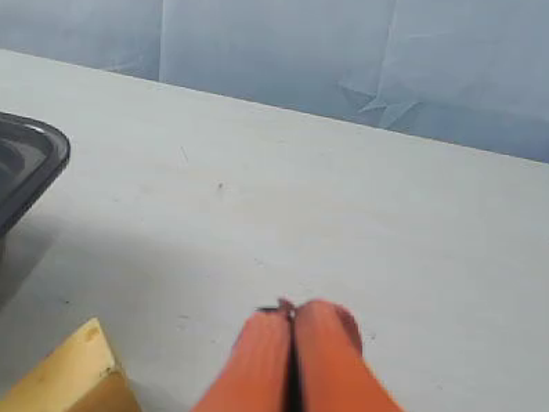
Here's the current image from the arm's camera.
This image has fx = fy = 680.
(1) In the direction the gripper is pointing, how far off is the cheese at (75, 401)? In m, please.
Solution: 0.145 m
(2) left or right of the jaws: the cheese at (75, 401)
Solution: Left
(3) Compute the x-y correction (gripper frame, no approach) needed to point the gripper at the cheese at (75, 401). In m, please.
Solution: Left by 0.094 m, down by 0.127 m
